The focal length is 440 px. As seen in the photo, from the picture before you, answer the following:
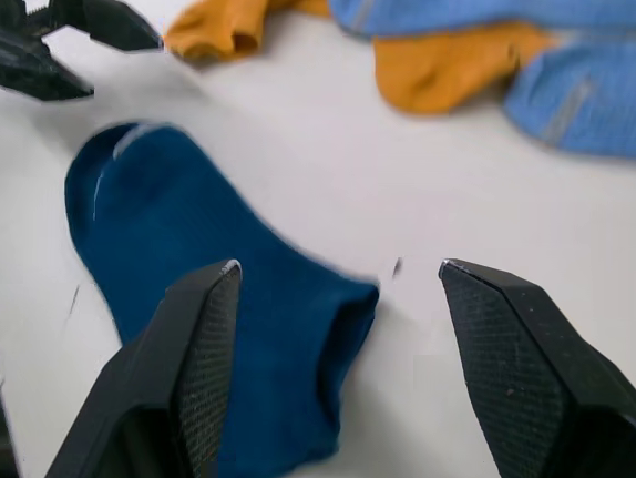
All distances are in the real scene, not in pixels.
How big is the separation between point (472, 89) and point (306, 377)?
0.521 feet

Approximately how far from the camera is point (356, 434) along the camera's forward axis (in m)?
0.14

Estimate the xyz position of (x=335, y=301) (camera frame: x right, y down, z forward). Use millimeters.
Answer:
(6, 23, 163)

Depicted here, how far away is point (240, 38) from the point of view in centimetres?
29.0

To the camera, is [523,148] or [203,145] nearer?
[523,148]

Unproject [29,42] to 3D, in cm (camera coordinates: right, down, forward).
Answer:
(-14.0, -9.5, 20.2)

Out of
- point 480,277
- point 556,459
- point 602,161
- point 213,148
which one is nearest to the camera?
point 556,459

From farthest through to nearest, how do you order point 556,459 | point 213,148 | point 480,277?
point 213,148
point 480,277
point 556,459

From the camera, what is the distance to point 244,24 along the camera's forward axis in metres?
0.27

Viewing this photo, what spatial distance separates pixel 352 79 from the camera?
0.829ft

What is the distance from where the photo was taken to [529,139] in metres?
0.20

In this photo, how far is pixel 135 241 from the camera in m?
0.21

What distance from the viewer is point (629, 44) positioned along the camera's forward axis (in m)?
0.21

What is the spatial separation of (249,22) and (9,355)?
231mm

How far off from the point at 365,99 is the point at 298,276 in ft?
0.39

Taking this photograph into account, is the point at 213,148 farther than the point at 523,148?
Yes

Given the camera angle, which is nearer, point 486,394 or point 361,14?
point 486,394

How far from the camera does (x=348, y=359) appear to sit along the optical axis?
15.4 cm

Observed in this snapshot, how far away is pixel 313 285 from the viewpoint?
0.17 meters

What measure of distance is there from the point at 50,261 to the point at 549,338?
0.23m

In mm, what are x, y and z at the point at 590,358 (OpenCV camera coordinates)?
(40, 18, 64)

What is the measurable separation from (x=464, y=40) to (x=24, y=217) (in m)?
0.27

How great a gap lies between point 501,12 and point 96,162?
0.25m
